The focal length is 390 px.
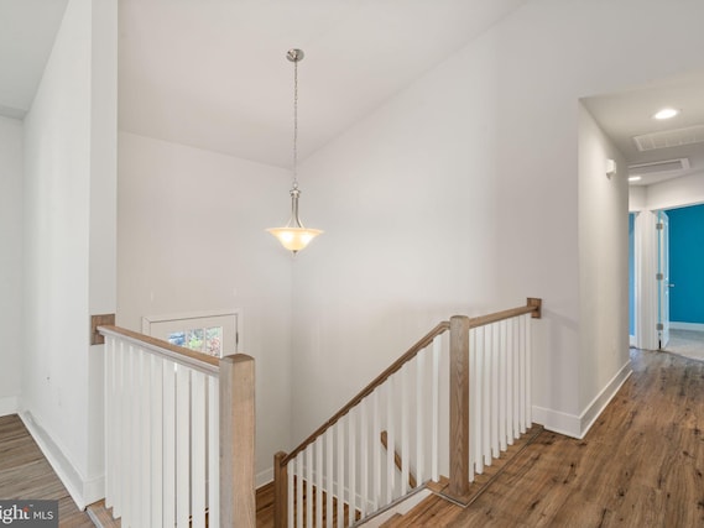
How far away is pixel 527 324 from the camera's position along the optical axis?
9.12 feet

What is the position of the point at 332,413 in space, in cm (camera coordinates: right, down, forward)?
(-22, 176, 456)

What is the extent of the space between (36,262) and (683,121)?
5.24 metres

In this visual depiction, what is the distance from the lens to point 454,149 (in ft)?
11.3

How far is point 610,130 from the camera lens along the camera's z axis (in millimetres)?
3216

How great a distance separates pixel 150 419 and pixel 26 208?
297 centimetres

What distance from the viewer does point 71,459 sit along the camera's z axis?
231cm

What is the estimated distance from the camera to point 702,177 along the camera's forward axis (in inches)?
172

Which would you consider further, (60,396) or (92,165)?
(60,396)

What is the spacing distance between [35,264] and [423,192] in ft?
10.9

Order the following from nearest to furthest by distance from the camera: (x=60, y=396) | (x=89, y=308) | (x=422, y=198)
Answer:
1. (x=89, y=308)
2. (x=60, y=396)
3. (x=422, y=198)

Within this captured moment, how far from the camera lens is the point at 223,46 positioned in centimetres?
307

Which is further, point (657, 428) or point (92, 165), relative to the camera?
point (657, 428)

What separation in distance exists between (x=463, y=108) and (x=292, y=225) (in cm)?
186

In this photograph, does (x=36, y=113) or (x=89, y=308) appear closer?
(x=89, y=308)

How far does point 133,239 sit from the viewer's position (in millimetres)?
3761

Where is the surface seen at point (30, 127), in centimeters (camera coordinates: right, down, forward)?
(-272, -116, 341)

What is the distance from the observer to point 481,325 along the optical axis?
7.44 ft

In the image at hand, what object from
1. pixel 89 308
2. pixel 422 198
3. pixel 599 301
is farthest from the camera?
pixel 422 198

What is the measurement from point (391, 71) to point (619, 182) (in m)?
2.49

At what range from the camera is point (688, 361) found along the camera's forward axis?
453 centimetres

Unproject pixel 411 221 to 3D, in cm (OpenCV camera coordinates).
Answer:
(59, -42, 380)

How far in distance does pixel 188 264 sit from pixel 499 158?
10.5 feet
